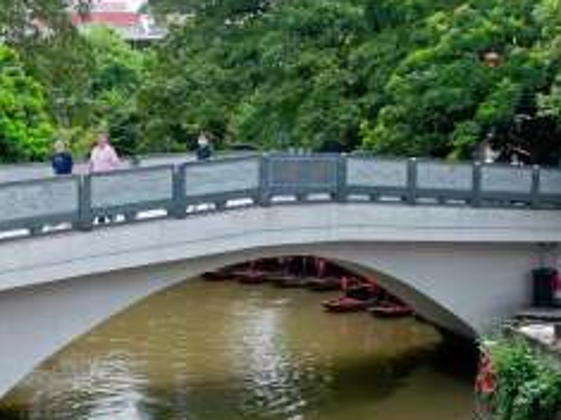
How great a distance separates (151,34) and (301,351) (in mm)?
51567

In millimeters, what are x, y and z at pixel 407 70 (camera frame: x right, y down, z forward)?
(2690, -2986, 25750)

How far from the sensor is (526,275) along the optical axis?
22.4 meters

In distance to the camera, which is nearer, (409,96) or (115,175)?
(115,175)

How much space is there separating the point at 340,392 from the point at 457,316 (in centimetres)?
263

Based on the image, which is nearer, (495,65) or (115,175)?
(115,175)

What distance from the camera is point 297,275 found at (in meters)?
33.7

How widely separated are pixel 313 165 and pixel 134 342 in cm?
847

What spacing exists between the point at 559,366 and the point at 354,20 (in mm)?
13186

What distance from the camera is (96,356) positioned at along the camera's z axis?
938 inches

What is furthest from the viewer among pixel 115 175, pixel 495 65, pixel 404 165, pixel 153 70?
pixel 153 70

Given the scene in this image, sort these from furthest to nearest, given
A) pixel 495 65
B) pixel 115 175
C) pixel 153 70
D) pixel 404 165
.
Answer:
pixel 153 70, pixel 495 65, pixel 404 165, pixel 115 175

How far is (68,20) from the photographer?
32458 mm

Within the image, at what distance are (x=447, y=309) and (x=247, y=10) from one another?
1168 centimetres

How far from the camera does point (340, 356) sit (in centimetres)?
2395

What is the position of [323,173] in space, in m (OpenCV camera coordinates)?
(0.67, -0.58, 18.89)

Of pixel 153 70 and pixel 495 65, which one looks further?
pixel 153 70

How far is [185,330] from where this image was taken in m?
26.7

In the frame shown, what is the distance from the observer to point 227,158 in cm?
1757

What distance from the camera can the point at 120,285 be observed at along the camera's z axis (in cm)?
1661

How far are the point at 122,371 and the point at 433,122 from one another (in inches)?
349

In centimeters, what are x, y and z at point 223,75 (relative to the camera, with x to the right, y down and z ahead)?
(-145, -335, 2932)

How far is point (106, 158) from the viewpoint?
726 inches
